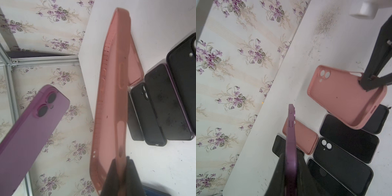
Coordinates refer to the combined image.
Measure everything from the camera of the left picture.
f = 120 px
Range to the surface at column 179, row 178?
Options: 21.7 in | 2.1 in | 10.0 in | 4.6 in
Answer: 10.0 in
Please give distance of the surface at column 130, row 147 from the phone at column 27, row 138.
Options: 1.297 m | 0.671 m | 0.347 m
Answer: 0.347 m
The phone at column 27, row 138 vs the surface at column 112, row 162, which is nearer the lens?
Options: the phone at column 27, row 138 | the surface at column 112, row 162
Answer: the surface at column 112, row 162
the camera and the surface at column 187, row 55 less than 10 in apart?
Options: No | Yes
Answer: Yes
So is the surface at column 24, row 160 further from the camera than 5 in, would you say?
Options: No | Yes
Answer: Yes
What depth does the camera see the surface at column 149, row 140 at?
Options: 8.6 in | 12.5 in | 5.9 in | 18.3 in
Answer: 12.5 in
